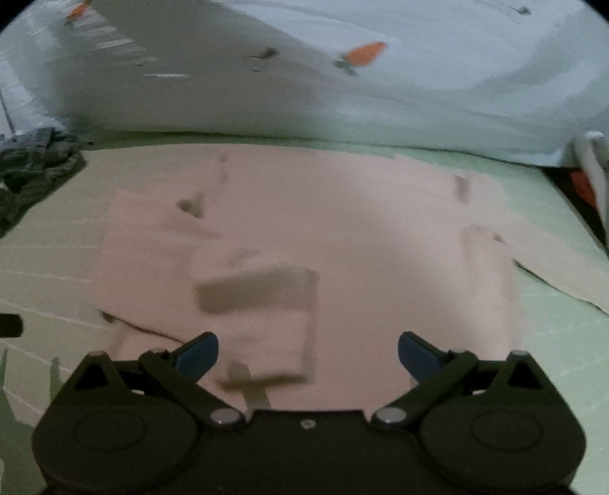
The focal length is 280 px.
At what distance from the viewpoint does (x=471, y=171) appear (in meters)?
0.38

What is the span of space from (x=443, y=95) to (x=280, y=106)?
0.23m

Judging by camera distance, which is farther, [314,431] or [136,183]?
[136,183]

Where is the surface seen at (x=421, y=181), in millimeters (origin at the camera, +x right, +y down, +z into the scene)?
(140, -109, 333)

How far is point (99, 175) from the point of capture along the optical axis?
34.0 centimetres

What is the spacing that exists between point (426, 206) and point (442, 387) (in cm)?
26.6

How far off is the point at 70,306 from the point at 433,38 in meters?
0.48

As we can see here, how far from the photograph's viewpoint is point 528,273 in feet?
0.77

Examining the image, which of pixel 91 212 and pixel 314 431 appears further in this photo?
pixel 91 212

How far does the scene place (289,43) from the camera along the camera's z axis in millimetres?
264

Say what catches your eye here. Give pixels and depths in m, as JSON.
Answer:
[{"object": "pink sweater", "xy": [362, 236], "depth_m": 0.252}]

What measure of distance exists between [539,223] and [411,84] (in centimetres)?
26.0

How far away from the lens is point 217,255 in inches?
8.94

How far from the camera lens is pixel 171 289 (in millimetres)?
200

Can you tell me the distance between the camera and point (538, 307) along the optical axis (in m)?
0.20

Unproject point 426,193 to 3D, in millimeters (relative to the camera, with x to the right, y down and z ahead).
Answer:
(138, -89, 315)

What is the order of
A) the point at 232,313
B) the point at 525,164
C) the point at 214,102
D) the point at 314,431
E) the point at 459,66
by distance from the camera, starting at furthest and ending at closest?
the point at 525,164, the point at 214,102, the point at 459,66, the point at 232,313, the point at 314,431

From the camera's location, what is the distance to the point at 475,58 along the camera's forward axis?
250 mm
